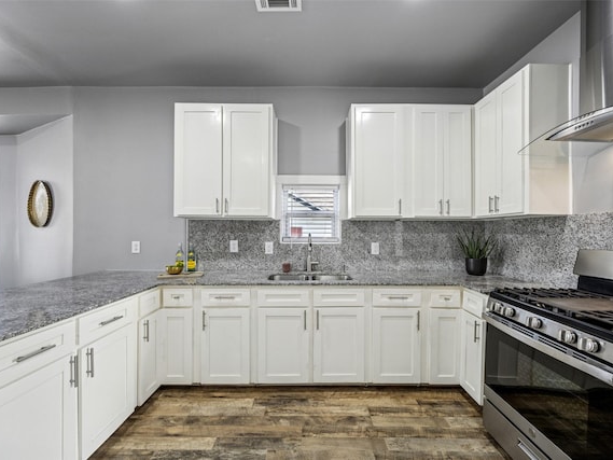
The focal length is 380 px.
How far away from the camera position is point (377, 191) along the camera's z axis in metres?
3.21

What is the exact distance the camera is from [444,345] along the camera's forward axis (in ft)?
9.66

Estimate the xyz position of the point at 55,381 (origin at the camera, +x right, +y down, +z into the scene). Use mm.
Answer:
(-1123, 680, 1733)

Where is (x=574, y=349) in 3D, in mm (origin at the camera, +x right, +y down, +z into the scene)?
(1096, 488, 1540)

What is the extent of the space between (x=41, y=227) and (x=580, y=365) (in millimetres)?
4296

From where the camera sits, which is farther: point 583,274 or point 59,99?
point 59,99

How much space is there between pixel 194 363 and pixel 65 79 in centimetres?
275

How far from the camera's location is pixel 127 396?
2.43 m

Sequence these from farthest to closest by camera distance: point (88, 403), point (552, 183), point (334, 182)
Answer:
point (334, 182)
point (552, 183)
point (88, 403)

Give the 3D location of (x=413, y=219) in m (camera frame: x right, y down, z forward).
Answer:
(0.95, -0.10, 3.39)

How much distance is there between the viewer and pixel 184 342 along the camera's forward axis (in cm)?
298

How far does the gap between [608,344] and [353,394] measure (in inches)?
74.2

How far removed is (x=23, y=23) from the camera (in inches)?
100

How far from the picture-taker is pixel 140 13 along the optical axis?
2.41m

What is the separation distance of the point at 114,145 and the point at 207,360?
2.18 metres

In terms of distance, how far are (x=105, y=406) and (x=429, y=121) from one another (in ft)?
10.0

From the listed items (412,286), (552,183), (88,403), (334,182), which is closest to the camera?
(88,403)

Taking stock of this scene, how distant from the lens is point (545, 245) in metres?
2.68

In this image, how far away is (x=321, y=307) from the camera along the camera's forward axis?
2955mm

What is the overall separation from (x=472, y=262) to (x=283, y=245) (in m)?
1.68

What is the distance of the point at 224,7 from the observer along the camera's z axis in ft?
7.67

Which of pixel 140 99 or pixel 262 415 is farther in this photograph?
pixel 140 99

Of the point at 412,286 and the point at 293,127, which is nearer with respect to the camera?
the point at 412,286
